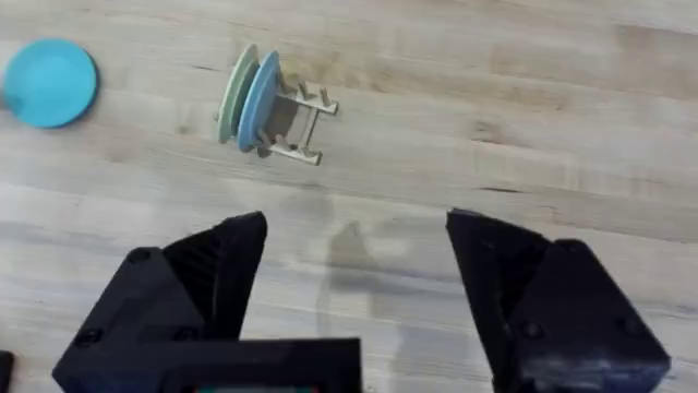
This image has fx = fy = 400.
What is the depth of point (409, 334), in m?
0.479
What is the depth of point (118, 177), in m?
0.497
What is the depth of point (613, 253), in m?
0.492
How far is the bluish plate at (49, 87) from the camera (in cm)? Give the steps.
Physical size: about 11.5 cm
Edges: (49, 39), (49, 127)
Size in the image = 127 - 39 = 88 px
Depth = focal length * physical size / size in the image = 400 * 11.5 / 88 = 52.3 cm
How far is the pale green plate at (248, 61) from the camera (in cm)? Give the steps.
Physical size: about 10.6 cm
Edges: (221, 142), (252, 44)
Size in the image = sqrt((252 - 221)^2 + (142 - 44)^2) = 103 px
Depth = focal length * physical size / size in the image = 400 * 10.6 / 103 = 41.2 cm
